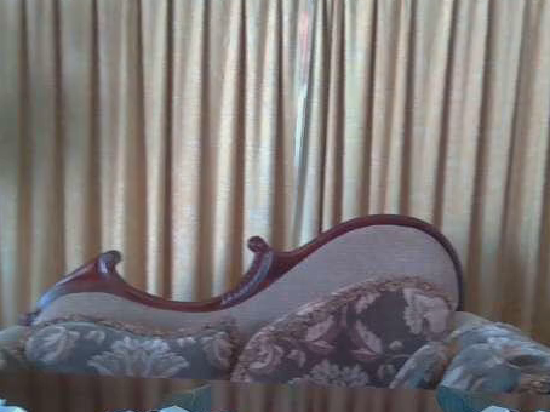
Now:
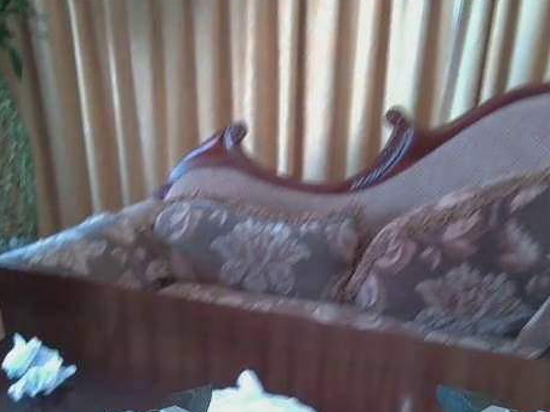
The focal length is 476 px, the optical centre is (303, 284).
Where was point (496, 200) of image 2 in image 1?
[344, 305]
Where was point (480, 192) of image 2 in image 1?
[331, 300]
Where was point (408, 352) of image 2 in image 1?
[295, 391]
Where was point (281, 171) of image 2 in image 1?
[152, 294]
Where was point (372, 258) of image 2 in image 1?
[246, 363]
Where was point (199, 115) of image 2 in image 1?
[66, 246]
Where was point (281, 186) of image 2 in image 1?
[155, 306]
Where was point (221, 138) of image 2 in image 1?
[95, 265]
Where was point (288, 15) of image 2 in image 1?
[156, 162]
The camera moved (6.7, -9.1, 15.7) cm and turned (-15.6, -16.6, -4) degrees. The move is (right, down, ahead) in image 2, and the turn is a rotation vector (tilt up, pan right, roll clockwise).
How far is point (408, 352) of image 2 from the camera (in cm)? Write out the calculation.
Match in image 1: (295, 391)
Lens distortion: small
With the camera's turn undone = (295, 391) rotated by (15.6, 16.6, 4) degrees = (432, 264)
Shift in y = 264 - 352 = -88 px
Pixels from centre = 264 - 284 = -20 px
Depth = (focal length * move down - pixels from centre * move ahead) / shift = (476 * (-9.1) - (-20) * 15.7) / (-88) = (-4331.6 - (-314)) / (-88) = -4017.6 / (-88) = 45.7 cm
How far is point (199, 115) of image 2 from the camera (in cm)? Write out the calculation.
Match in image 1: (66, 246)
Lens distortion: small
With the camera's turn undone = (66, 246) rotated by (15.6, 16.6, 4) degrees = (219, 107)
Shift in x = 219 - 199 = 20 px
Pixels from centre = 219 - 303 = -84 px
Depth = (focal length * move right - pixels from centre * move ahead) / shift = (476 * 6.7 - (-84) * 15.7) / 20 = (3189.2 - (-1318.8)) / 20 = 4508 / 20 = 225.4 cm
